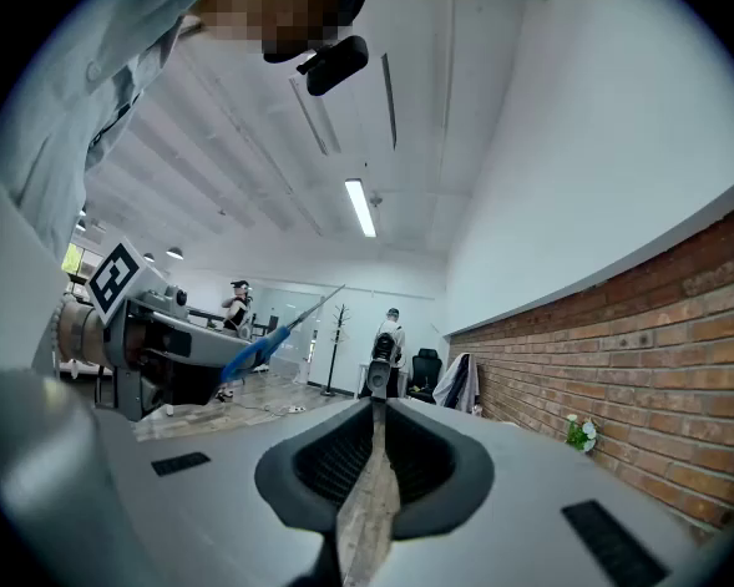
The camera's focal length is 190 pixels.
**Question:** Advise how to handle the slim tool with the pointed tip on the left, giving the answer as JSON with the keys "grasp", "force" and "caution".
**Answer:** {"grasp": "by the handle", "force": "firm but moderate", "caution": "keep the pointed tip away from people"}

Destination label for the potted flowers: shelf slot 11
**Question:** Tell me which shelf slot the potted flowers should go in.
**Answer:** The potted flowers should go in shelf slot 11.

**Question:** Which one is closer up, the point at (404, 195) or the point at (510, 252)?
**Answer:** The point at (510, 252) is in front.

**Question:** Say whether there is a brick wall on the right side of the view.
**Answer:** Yes, there is.

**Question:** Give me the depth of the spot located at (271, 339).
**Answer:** Around 0.5 feet.

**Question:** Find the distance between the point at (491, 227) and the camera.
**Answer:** It's about 4.8 feet away.

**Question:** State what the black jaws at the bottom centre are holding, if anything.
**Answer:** Nothing visible.

